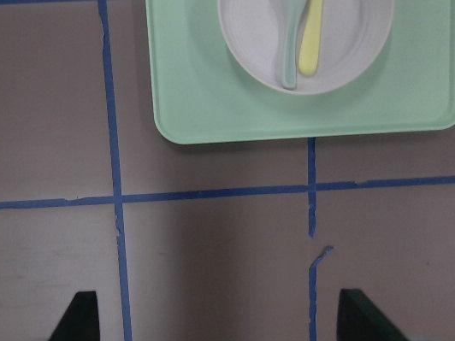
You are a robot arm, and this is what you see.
Check: the plate @ (357,26) lies to the left of the end effector? (yes/no)
=> No.
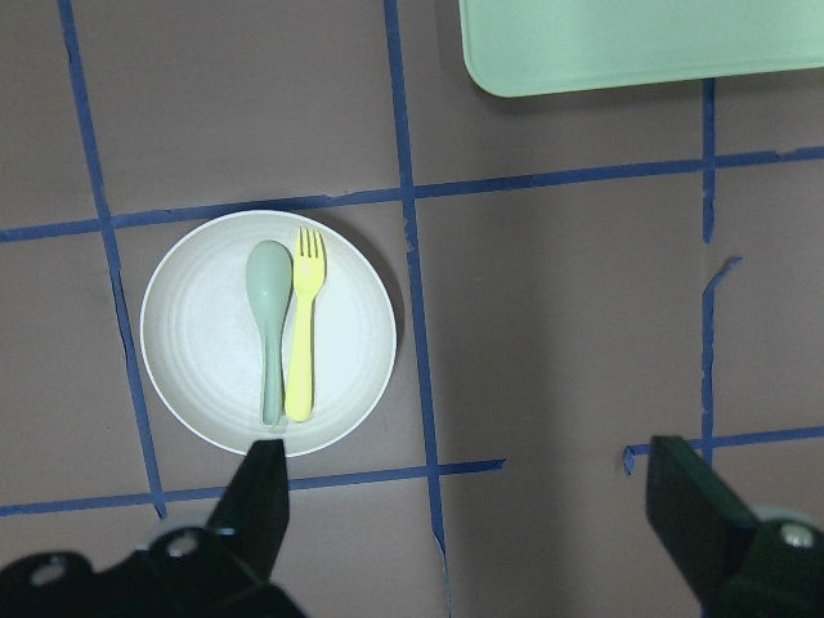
Check: the pale grey-green spoon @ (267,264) lies to the left of the end effector? (yes/no)
=> Yes.
